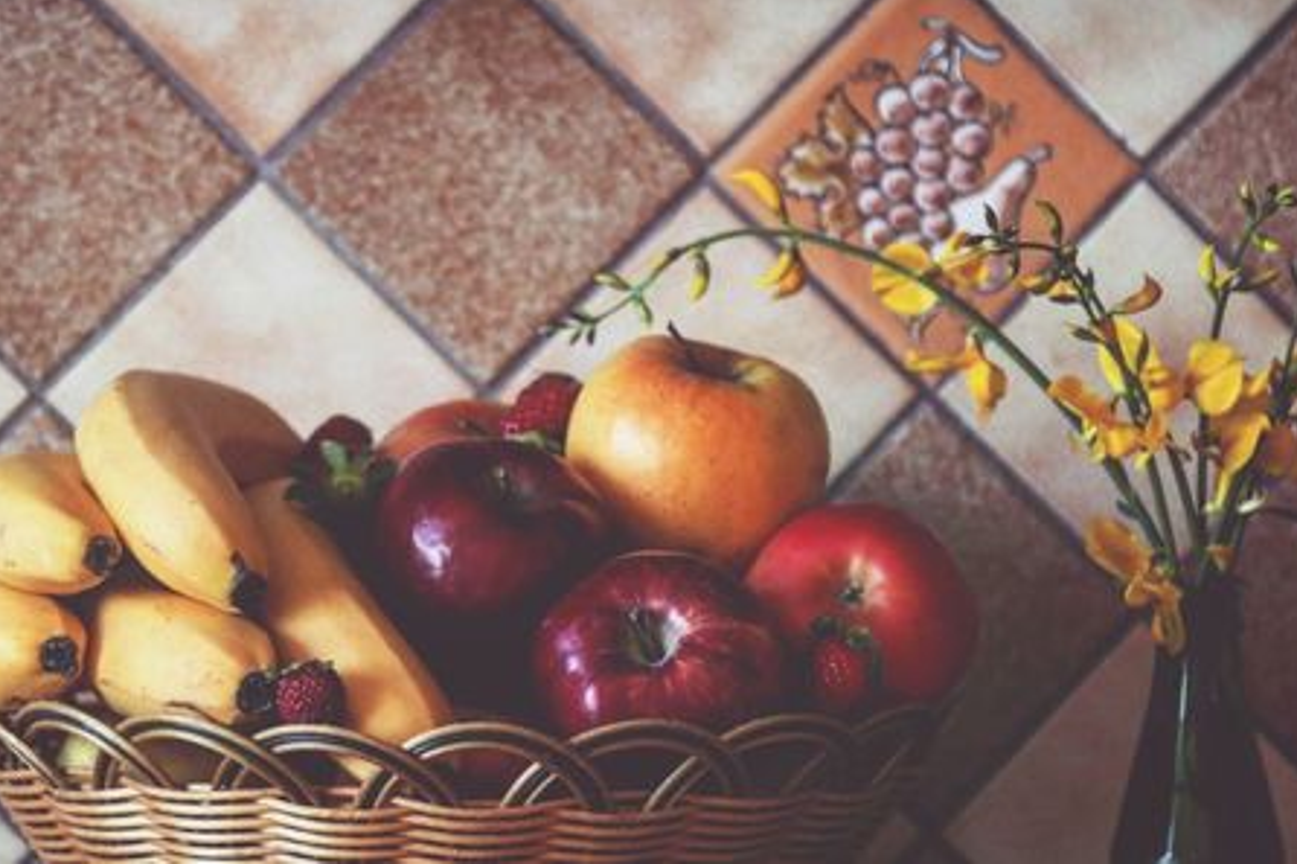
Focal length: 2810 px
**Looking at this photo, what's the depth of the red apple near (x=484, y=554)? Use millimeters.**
884 millimeters.

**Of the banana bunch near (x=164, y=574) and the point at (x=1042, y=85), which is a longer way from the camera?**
The point at (x=1042, y=85).

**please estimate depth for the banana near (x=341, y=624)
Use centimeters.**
86 centimeters.

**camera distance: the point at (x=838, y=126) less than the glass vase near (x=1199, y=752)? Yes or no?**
No.

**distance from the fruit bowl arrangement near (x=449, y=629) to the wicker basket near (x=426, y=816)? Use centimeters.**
9 centimeters.

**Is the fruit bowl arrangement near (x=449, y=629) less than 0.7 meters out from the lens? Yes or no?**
No.

